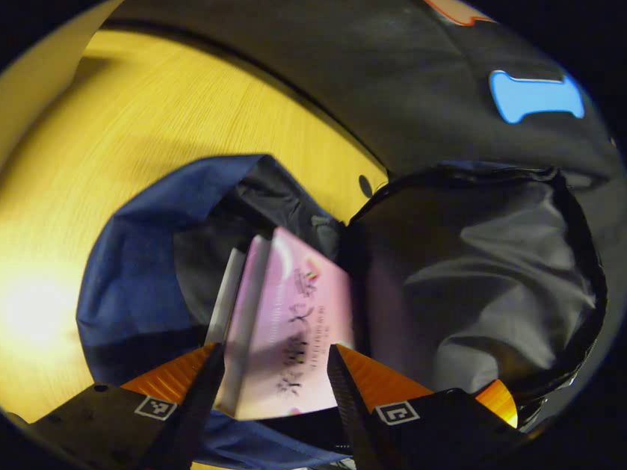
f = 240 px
Find the depth of pixel (402, 361). Answer in centimeters.
16.1
Guess how far pixel (229, 221) is from the lens. Answer in centimeters.
19.9
Say the depth of pixel (252, 415). Answer in centimeters.
10.2
Where along the depth axis is pixel (350, 132), counting from the camera (centimeters)?
46.5
In this picture, how far from the camera is pixel (205, 296) (centimeters)?
17.1
Can you estimate how far pixel (153, 388) is from pixel (229, 221) (centimeters)?
16.1
How far is pixel (350, 132) away from pixel (362, 406) (centimeters)?
51.0
